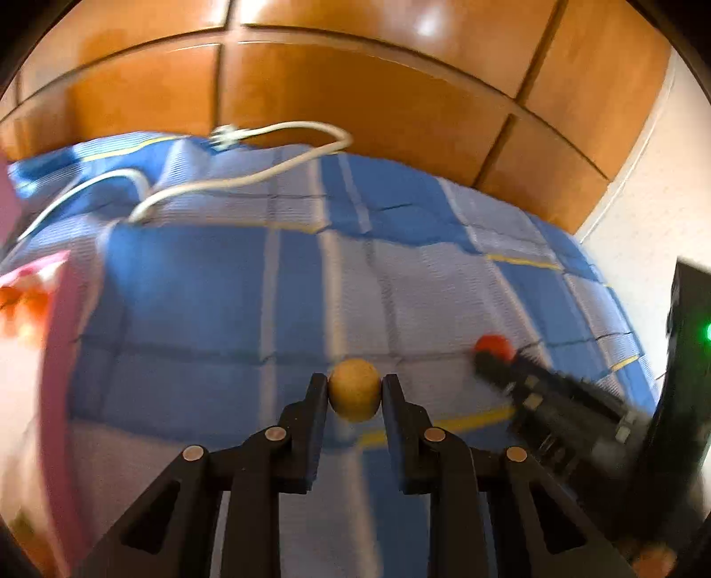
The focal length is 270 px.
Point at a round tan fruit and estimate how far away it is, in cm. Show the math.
Pixel: (355, 390)
Endpoints: (355, 358), (355, 423)
Size in pixels = 423 - 358 = 65 px
Real size ≈ 2.9 cm
Distance from the camera = focal length × real size / size in pixels = 270 × 2.9 / 65 = 12.0 cm
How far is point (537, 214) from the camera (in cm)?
43.7
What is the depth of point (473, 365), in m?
0.171
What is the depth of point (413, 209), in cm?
25.9
